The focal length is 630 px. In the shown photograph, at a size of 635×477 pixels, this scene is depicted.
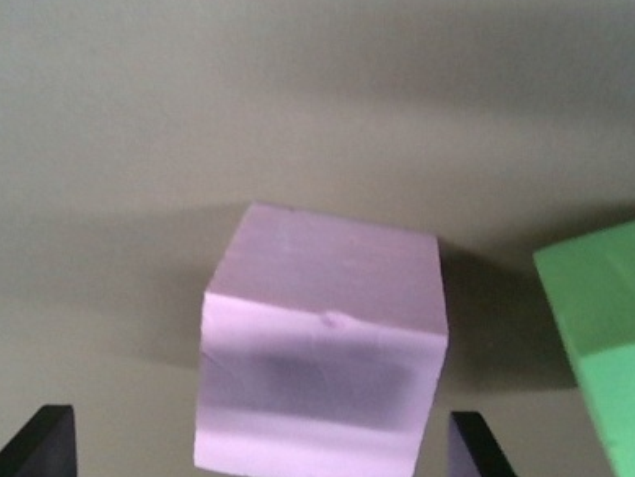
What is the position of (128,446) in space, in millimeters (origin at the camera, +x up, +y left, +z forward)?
(-85, 78, 262)

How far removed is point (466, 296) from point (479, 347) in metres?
0.021

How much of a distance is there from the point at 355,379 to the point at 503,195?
0.078 meters

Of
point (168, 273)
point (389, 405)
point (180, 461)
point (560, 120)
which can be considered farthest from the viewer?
point (180, 461)

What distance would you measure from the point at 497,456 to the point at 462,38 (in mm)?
114

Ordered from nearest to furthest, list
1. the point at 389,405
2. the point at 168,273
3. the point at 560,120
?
the point at 389,405 < the point at 560,120 < the point at 168,273

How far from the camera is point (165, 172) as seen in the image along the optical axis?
20.8cm

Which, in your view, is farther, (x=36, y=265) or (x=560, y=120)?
(x=36, y=265)

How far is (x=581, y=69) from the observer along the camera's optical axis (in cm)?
18.2

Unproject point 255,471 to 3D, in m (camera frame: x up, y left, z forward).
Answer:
(-0.066, 0.018, 0.182)

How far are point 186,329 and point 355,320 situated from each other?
0.311ft

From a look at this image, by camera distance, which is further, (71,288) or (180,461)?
(180,461)

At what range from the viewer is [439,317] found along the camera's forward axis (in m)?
0.166

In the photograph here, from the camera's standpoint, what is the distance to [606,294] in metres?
0.175

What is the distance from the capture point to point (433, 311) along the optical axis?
0.168 metres

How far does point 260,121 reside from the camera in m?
0.198

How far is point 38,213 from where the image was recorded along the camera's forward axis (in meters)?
0.219

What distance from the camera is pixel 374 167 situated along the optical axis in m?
0.201

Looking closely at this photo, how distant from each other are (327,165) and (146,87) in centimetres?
6.2

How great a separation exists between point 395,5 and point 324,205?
6.6 centimetres

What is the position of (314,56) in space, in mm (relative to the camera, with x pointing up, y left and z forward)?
(55, 1, 187)

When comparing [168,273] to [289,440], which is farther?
[168,273]

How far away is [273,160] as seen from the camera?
0.203 m
